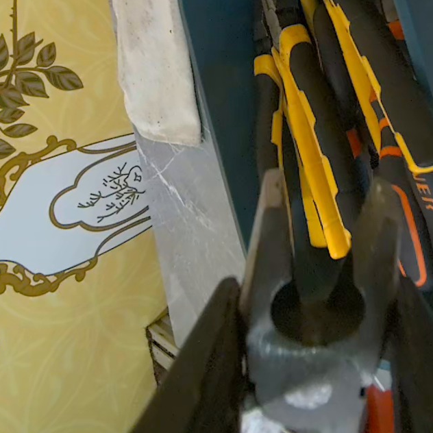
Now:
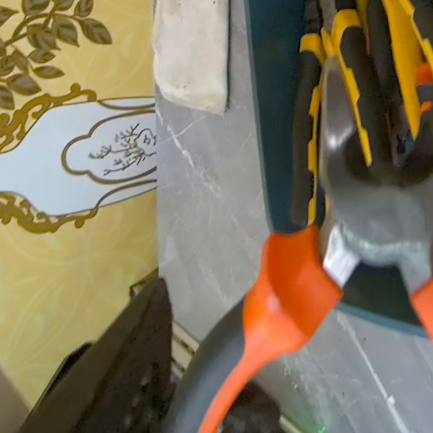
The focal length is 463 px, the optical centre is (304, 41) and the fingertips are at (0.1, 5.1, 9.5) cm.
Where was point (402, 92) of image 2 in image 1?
[361, 106]
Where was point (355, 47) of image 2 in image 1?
[305, 65]
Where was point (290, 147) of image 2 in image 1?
[257, 181]
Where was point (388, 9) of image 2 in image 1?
[333, 18]
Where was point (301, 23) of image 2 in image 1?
[252, 44]
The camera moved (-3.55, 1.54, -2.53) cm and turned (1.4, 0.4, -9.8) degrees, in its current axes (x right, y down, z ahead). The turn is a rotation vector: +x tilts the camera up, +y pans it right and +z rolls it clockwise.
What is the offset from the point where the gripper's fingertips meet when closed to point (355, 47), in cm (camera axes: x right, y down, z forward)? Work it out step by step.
Same point in image 1: (305, 65)
Lens distortion: small
Without the rotation = (305, 65) rotated by (-1.4, -0.4, 9.8) degrees = (297, 76)
Disparity in x = 297 - 355 = -58 px
Pixels from centre = 297 - 304 = -7 px
Depth = (focal length × move right - pixels from centre × move ahead) / disparity = (463 × (-3.55) - (-7) × (-2.53)) / (-58) = (-1643.65 - 17.71) / (-58) = -1661.36 / (-58) = 28.6 cm
Right of the camera = (x - centre x) × depth / focal length = (355 - 304) × 28.6 / 463 = 3.2 cm
Down from the camera = (y - centre y) × depth / focal length = (47 - 41) × 28.6 / 463 = 0.4 cm
Offset = (right, down, depth) - fingertips = (3.2, 0.4, 28.6) - (0.1, 5.1, 9.5) = (3.1, -4.7, 19.1) cm
Between the fingers? no
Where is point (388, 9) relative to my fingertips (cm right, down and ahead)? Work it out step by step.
Same point in image 1: (333, 18)
Lens distortion: small
Without the rotation = (333, 18) rotated by (-1.4, -0.4, 9.8) degrees = (332, 34)
Disparity in x = 332 - 388 = -56 px
Pixels from centre = 332 - 304 = 28 px
Depth = (focal length × move right - pixels from centre × move ahead) / disparity = (463 × (-3.55) - 28 × (-2.53)) / (-56) = (-1643.65 - (-70.84)) / (-56) = -1572.81 / (-56) = 28.1 cm
Right of the camera = (x - centre x) × depth / focal length = (388 - 304) × 28.1 / 463 = 5.1 cm
Down from the camera = (y - centre y) × depth / focal length = (9 - 41) × 28.1 / 463 = -1.9 cm
Offset = (right, down, depth) - fingertips = (5.1, -1.9, 28.1) - (0.1, 5.1, 9.5) = (5.0, -7.0, 18.6) cm
Between the fingers? no
